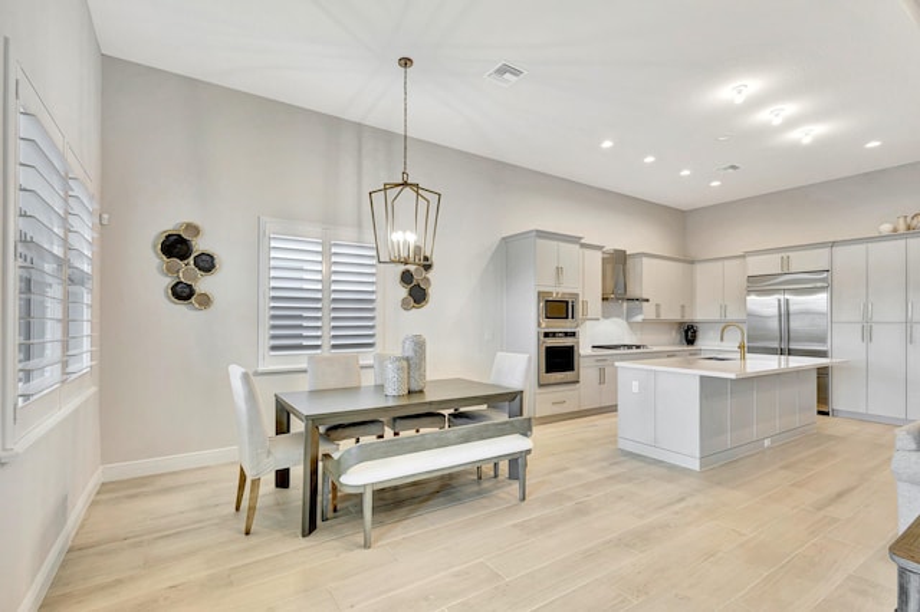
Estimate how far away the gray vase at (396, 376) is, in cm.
320.5
